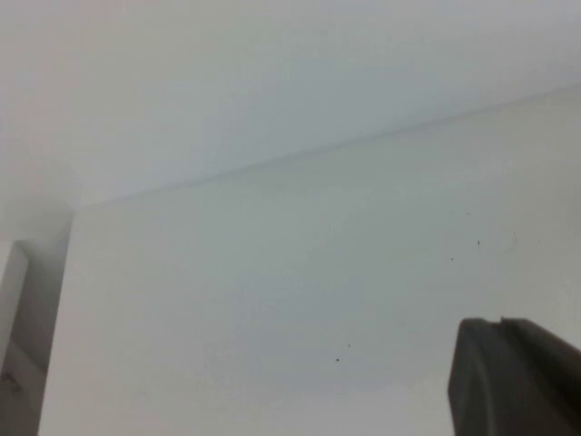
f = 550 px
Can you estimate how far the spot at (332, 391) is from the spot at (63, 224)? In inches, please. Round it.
16 in.
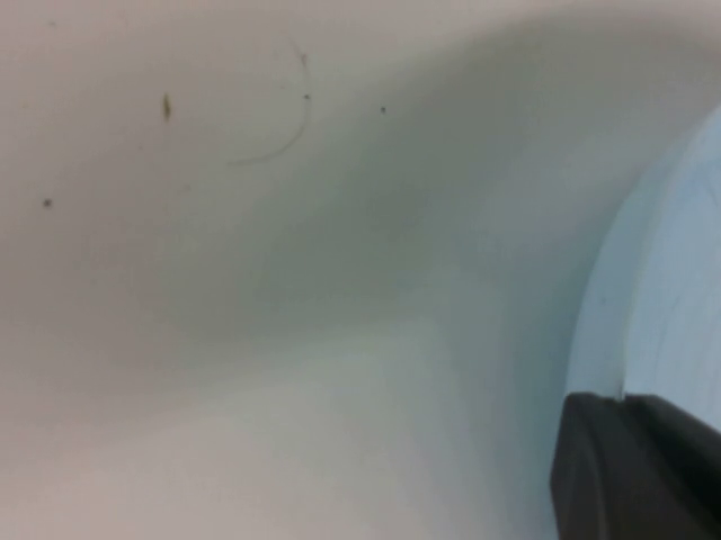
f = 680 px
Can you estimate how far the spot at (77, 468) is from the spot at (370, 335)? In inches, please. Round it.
3 in.
